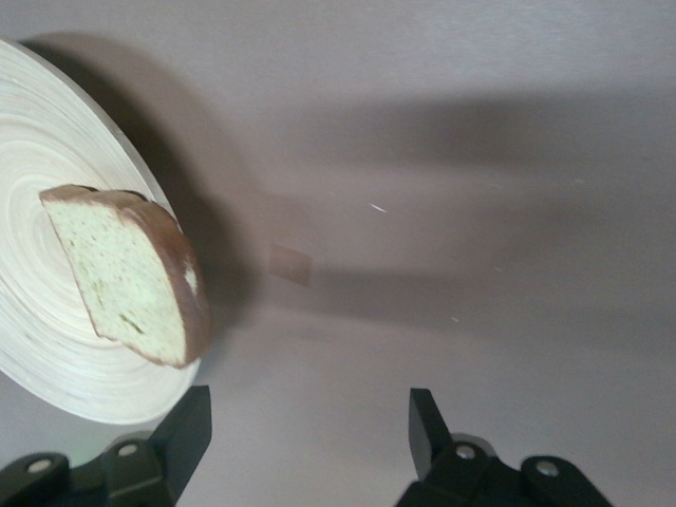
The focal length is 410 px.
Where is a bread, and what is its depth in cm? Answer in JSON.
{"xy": [131, 274], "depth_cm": 23.5}
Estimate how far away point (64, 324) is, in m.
0.350
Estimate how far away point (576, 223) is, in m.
0.197
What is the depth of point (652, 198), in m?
0.182
